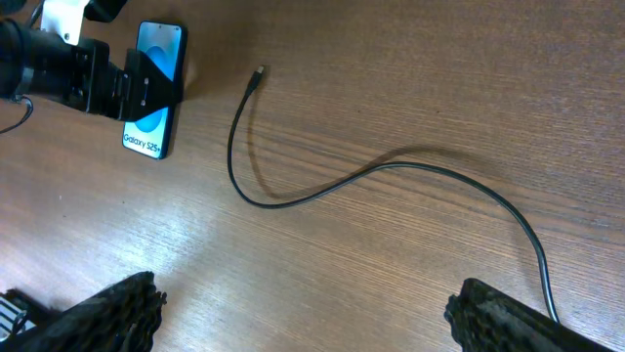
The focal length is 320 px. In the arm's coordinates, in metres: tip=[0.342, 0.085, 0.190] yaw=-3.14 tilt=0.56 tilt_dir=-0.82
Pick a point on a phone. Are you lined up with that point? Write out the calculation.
Phone: pixel (161, 38)
Where the gripper would land: (399, 209)
Error right in the picture ≈ -0.274 m
Error up in the picture ≈ 0.186 m
Picture right, in the arm's axes = (cos(yaw), sin(yaw)) = (cos(-3.14), sin(-3.14)) = (-1.000, -0.002)
Picture up, in the arm's axes = (-sin(yaw), cos(yaw)) = (0.002, -1.000)
Move = error right × picture right + error up × picture up = -0.274 × (-1.000, -0.002) + 0.186 × (0.002, -1.000) = (0.274, -0.185) m
Goal = tip + move = (0.342, 0.085) + (0.274, -0.185) = (0.616, -0.100) m
Length of the move = √(0.274² + (-0.185)²) = 0.331 m
Lined up (within 0.02 m)? 0.331 ≥ 0.02, so no
